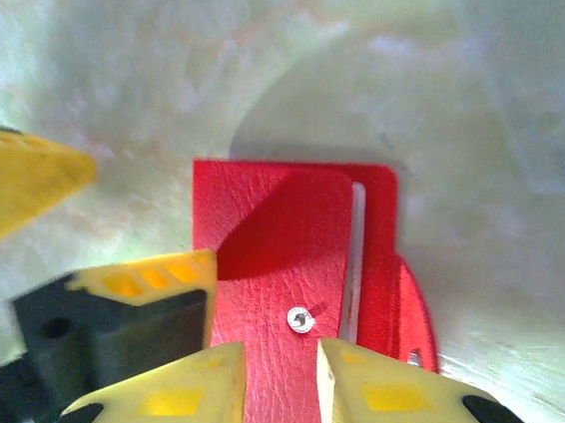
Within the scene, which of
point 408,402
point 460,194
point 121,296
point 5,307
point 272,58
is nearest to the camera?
point 408,402

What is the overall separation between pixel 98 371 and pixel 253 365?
0.222ft

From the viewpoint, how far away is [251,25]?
155mm

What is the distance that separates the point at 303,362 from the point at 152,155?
11.9cm

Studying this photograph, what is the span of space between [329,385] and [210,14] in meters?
0.15

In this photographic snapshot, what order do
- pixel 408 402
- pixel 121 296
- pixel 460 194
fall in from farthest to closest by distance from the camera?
pixel 460 194 > pixel 121 296 > pixel 408 402

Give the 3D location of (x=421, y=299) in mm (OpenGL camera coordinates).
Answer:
(47, -30, -132)

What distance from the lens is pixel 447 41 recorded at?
4.80 inches

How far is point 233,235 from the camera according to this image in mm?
151

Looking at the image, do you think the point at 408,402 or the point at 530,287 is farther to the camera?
the point at 530,287

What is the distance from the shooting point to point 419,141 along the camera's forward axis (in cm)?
12.9

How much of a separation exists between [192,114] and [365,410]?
145 millimetres

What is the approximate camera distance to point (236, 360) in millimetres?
81

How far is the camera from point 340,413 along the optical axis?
0.07 meters

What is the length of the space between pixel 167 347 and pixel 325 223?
2.46 inches

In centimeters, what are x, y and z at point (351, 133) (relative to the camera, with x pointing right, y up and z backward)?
(2.5, 2.8, -14.0)

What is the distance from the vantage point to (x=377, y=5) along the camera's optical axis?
0.430 ft

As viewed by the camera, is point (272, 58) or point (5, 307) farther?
point (5, 307)

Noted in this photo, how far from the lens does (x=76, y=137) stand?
0.705 feet

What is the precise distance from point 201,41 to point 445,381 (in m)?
0.16

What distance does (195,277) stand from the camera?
12.9cm

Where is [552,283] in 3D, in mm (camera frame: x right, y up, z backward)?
(79, -21, -115)

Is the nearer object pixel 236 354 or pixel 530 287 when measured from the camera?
pixel 236 354
